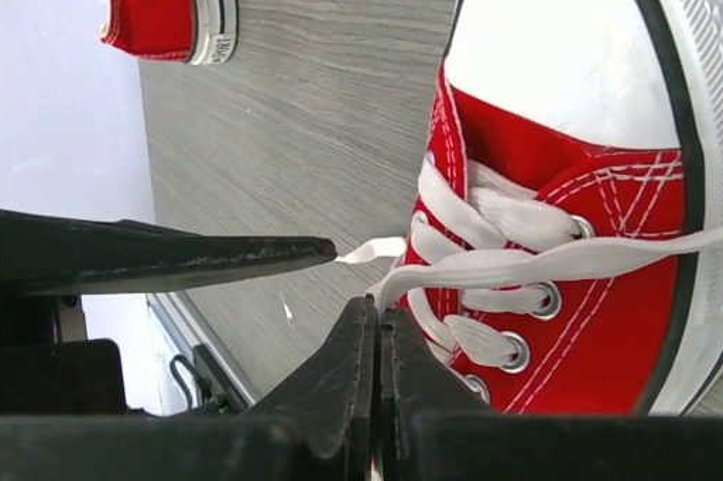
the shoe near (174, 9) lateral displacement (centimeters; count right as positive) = -11.8
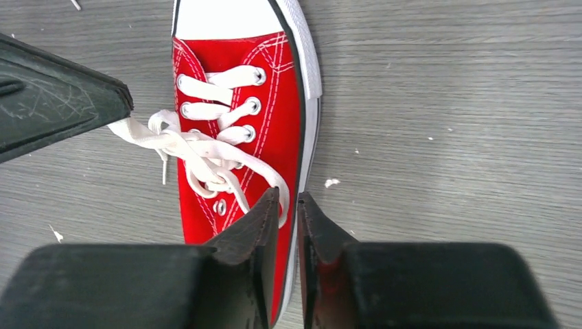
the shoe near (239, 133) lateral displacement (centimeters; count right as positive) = -2.7
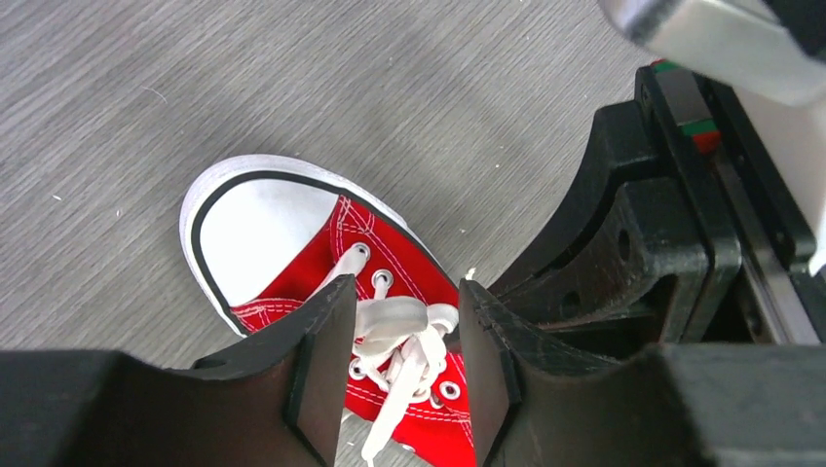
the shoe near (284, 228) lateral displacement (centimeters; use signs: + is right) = -5.1
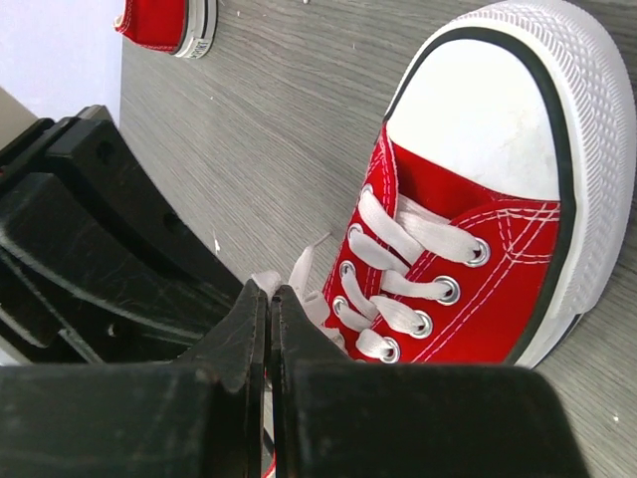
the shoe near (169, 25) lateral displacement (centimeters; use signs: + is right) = -8.0
